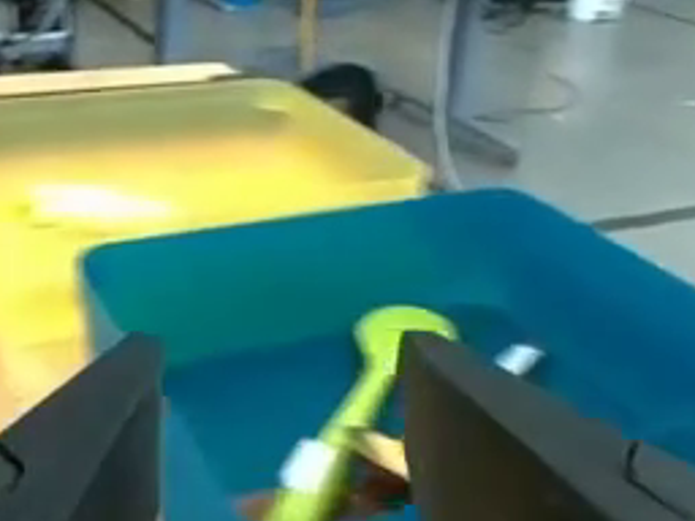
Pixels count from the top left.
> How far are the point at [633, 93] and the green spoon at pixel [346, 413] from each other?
~155.8 inches
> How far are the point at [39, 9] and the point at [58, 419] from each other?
~88.1 inches
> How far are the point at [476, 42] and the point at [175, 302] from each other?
~114.9 inches
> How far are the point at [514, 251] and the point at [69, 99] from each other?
~11.7 inches
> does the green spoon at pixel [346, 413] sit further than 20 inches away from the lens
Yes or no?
No
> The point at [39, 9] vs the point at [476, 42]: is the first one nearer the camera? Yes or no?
Yes
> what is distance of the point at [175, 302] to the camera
~15.6 inches
